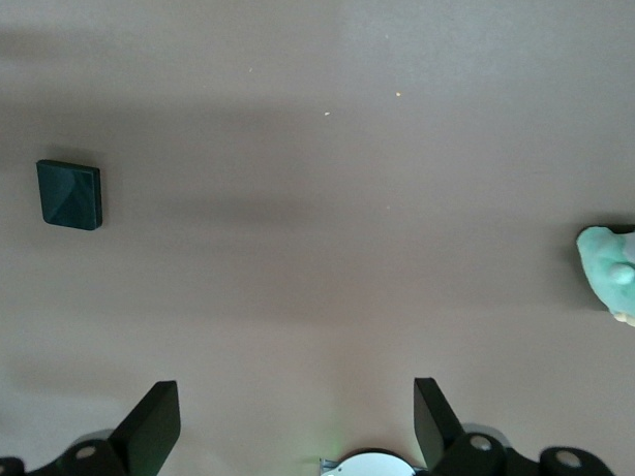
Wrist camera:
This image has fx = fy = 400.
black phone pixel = not in frame
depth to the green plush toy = 16.4 inches
